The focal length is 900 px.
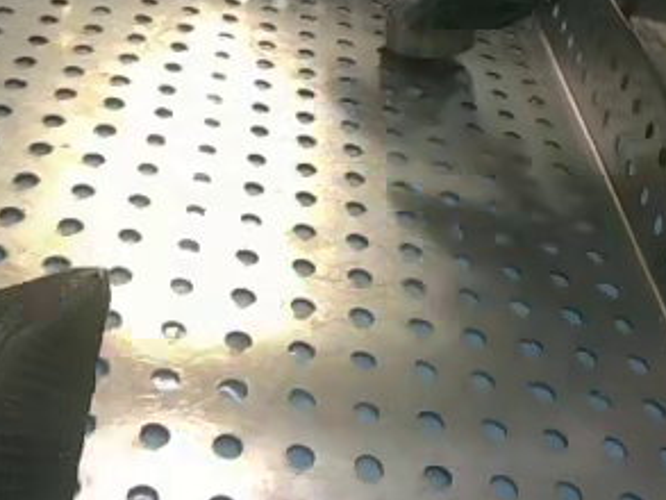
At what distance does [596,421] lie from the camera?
0.690ft

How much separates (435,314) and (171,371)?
70 mm

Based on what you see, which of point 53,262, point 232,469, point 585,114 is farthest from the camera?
point 585,114

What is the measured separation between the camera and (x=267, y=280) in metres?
0.222

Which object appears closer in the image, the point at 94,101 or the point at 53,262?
the point at 53,262

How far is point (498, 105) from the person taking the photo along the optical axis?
1.053 ft

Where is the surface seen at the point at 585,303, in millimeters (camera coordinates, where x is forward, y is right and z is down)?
(246, 69, 14)

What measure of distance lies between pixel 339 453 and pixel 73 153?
0.376ft

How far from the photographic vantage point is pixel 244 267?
0.736 ft

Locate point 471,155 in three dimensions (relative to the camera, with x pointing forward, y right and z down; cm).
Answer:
(29.1, 4.5, -3.1)

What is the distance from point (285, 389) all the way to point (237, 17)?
6.98 inches

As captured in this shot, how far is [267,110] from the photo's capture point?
0.285 meters

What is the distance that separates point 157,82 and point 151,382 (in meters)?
0.122

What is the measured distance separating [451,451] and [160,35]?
181 mm

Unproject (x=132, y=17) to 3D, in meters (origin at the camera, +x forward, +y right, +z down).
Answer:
(0.308, -0.070, -0.082)

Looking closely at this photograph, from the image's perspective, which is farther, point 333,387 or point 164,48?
point 164,48

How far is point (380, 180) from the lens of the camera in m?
0.268

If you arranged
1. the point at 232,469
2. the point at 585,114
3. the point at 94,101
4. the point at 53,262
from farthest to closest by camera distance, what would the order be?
the point at 585,114 > the point at 94,101 > the point at 53,262 > the point at 232,469

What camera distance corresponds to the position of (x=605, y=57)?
0.329 m

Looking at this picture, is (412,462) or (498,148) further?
(498,148)

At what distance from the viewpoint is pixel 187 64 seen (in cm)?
29.2

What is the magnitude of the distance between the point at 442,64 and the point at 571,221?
9.1 cm

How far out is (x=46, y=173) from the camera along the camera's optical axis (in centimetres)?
23.3
